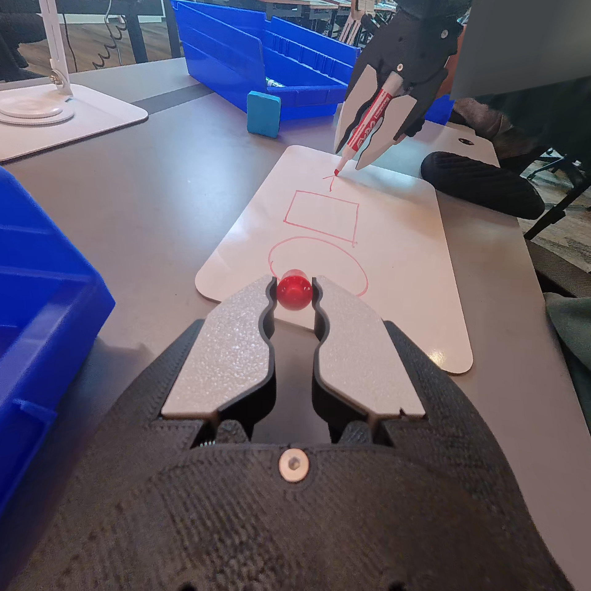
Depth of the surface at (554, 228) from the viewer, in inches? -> 77.3 in.
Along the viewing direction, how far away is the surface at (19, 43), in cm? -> Depth: 147.4 cm.
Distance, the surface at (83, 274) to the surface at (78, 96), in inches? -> About 16.7 in apart.
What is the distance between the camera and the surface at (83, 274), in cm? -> Somewhere near 12.7 cm.
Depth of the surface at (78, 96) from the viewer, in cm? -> I'd say 36.4 cm.
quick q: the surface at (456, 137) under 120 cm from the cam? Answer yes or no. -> yes
